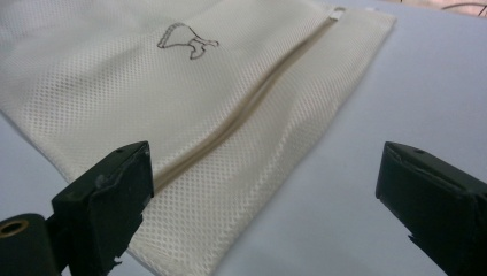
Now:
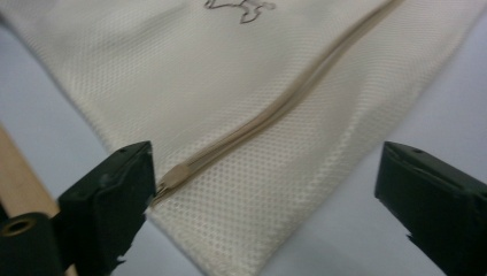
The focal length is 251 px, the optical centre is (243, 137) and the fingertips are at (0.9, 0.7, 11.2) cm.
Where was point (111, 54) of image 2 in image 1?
[70, 95]
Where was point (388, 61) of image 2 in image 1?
[312, 83]
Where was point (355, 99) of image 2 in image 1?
[286, 115]
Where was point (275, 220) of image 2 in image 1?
[224, 224]
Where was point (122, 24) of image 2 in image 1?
[79, 67]
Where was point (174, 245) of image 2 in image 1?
[135, 259]
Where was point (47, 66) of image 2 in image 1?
[4, 110]
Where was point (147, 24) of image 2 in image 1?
[104, 66]
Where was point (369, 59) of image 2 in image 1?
[297, 82]
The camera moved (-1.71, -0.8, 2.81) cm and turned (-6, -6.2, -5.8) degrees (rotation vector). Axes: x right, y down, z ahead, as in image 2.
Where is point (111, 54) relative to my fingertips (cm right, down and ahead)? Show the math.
Same point in image 1: (70, 95)
Lens distortion: small
Corrected for the turn = (70, 95) rotated by (6, 6.2, 5.8) degrees = (110, 56)
Parallax in y = 56 - 54 = 2 px, too small to triangulate
Estimated depth: about 22.7 cm
Right of the camera = (x - centre x) * depth / focal length = (111 - 243) * 22.7 / 251 = -11.9 cm
Down from the camera = (y - centre y) * depth / focal length = (54 - 137) * 22.7 / 251 = -7.5 cm
Offset = (right, down, depth) - fingertips = (-11.9, -7.5, 22.7) - (0.9, 0.7, 11.2) = (-12.8, -8.2, 11.5) cm
If I closed now, would that point be between the fingertips? no
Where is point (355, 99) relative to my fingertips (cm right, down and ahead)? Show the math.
Same point in image 1: (286, 115)
Lens distortion: small
Corrected for the turn = (286, 115) rotated by (6, 6.2, 5.8) degrees = (319, 93)
Parallax in x = 319 - 355 = -36 px
Pixels from centre = 319 - 243 = 76 px
Depth = (focal length * move right - pixels from centre * move ahead) / parallax = (251 * (-1.71) - 76 * 2.81) / (-36) = (-429.21 - 213.56) / (-36) = -642.77 / (-36) = 17.9 cm
Right of the camera = (x - centre x) * depth / focal length = (355 - 243) * 17.9 / 251 = 8.0 cm
Down from the camera = (y - centre y) * depth / focal length = (99 - 137) * 17.9 / 251 = -2.7 cm
Offset = (right, down, depth) - fingertips = (8.0, -2.7, 17.9) - (0.9, 0.7, 11.2) = (7.1, -3.4, 6.7) cm
If I closed now, would that point be between the fingertips? no
